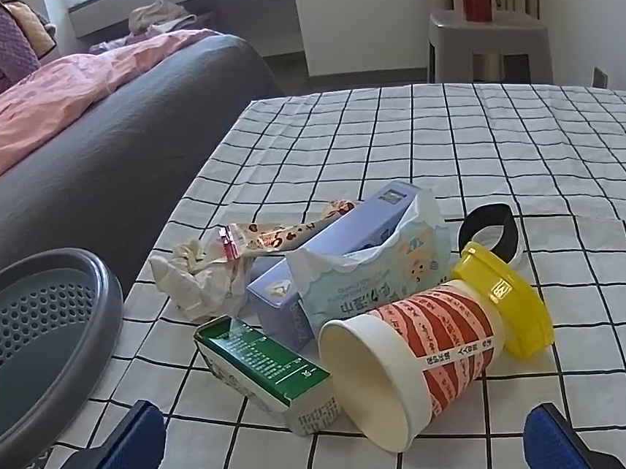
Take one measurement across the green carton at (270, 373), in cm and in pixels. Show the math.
Physical size ≈ 9.2 cm
Edge pixels: (203, 325), (335, 419)
Size in pixels = √((335 - 203)² + (419 - 325)²) = 162 px
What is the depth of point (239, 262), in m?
0.314
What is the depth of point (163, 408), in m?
0.261
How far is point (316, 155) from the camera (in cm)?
49.7
